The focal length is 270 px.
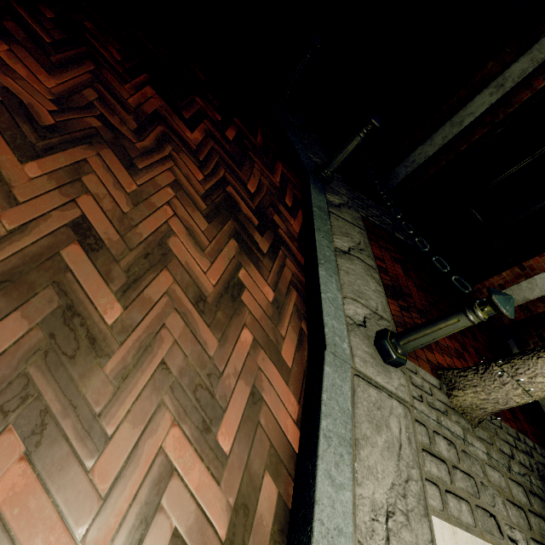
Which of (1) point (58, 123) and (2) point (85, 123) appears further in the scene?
(2) point (85, 123)

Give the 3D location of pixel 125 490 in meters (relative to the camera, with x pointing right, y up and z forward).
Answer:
(-0.54, -0.80, 1.00)

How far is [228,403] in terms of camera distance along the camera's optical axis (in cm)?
140

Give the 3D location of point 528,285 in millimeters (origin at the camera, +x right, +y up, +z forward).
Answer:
(4116, -212, 4383)

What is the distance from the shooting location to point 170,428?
46.6 inches

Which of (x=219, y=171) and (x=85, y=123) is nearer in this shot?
(x=85, y=123)

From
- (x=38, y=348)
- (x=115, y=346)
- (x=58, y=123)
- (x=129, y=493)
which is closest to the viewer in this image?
(x=129, y=493)

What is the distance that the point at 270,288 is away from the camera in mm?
2059

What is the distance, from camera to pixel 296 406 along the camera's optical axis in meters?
1.63

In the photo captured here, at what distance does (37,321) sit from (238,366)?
944 mm

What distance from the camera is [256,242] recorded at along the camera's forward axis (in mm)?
2271

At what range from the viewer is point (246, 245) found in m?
2.17

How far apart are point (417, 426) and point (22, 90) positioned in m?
3.42

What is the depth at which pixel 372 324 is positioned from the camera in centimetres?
233

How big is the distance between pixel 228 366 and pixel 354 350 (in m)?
0.96

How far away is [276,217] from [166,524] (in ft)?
7.41

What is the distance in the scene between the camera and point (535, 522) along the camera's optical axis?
2203 millimetres

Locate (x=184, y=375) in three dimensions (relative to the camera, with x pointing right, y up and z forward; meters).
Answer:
(-0.43, -0.51, 1.34)

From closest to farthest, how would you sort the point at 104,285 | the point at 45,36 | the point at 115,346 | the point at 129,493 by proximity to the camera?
the point at 129,493 < the point at 115,346 < the point at 104,285 < the point at 45,36

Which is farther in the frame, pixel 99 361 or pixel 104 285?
pixel 104 285

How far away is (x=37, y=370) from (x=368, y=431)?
170cm

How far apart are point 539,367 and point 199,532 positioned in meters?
2.52

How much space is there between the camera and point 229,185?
8.16ft
